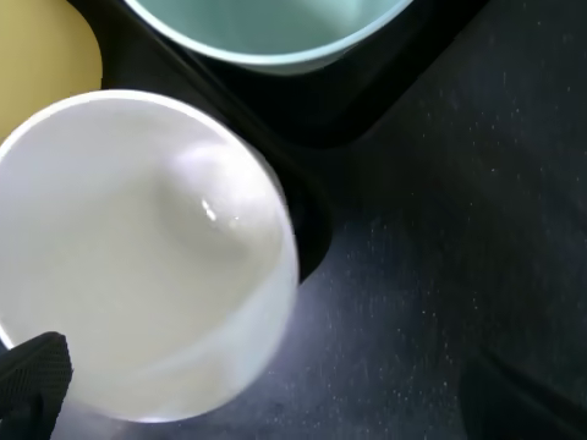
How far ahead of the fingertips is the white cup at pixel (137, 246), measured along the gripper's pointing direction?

0.050 meters

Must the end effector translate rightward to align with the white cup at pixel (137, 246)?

No

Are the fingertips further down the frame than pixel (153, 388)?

No

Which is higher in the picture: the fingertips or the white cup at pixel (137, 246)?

The white cup at pixel (137, 246)

